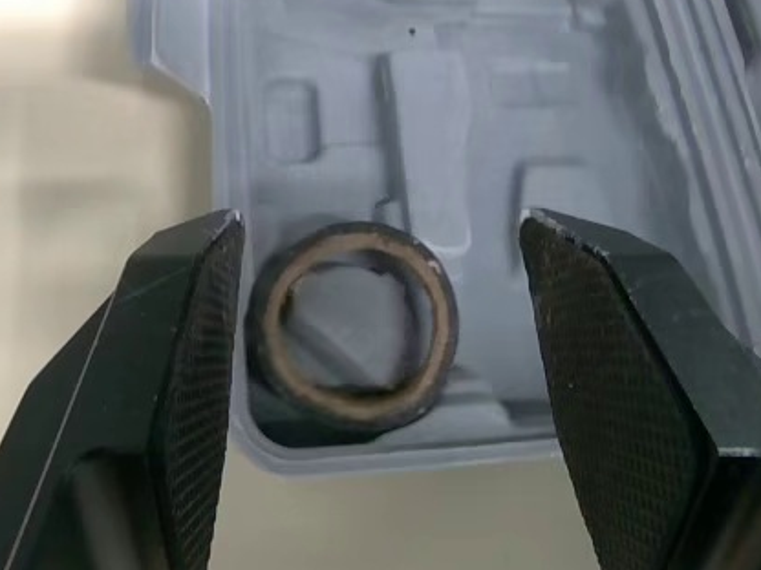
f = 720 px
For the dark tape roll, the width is 4.2 centimeters.
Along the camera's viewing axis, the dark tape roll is 14.0 centimeters out.
